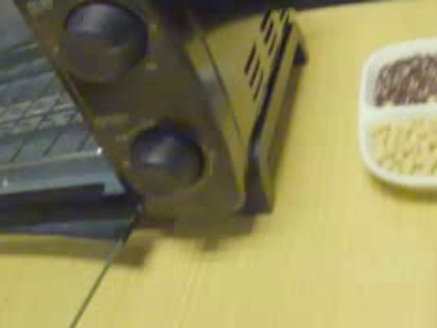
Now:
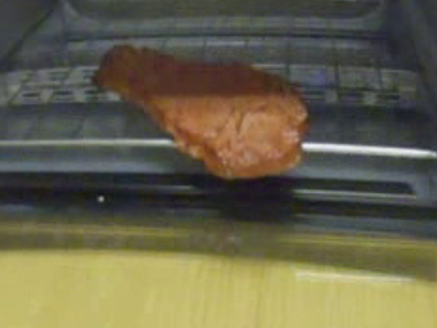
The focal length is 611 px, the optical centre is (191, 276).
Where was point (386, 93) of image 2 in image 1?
hidden
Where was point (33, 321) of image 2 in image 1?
out of view
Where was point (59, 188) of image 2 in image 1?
out of view
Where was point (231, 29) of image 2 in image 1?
hidden
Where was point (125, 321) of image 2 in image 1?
out of view
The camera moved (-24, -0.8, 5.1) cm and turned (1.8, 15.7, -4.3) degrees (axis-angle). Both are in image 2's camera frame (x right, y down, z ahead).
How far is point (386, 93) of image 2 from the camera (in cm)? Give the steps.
In image 1: hidden, so can't triangulate
Depth by eye ~ 30.5 cm
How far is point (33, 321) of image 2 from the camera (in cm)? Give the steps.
In image 1: out of view, so can't triangulate
Depth by eye ~ 27.6 cm
